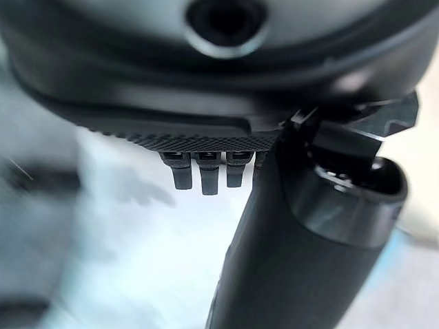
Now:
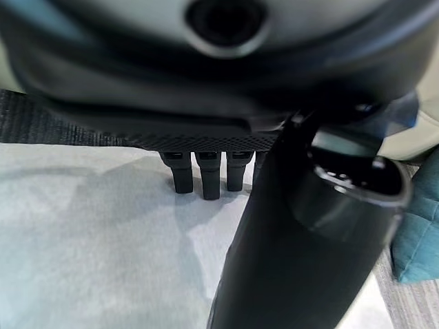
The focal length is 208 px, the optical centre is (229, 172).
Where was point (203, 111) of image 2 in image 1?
on the gripper
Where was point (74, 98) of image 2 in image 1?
on the gripper
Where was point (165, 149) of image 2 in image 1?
on the gripper
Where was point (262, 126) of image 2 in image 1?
on the gripper
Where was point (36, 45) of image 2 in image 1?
on the gripper
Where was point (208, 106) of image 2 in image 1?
on the gripper
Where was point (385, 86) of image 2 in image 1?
on the gripper
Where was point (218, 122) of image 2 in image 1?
on the gripper
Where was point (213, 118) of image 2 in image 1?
on the gripper
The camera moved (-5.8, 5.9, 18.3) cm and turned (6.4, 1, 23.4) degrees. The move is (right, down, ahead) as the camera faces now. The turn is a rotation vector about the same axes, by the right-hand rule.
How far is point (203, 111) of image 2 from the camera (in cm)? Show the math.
Same point in image 1: it moves with the camera, so can't triangulate
Depth ≈ 6.7 cm
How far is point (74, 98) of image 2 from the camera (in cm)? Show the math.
Same point in image 1: it moves with the camera, so can't triangulate
Depth ≈ 6.3 cm
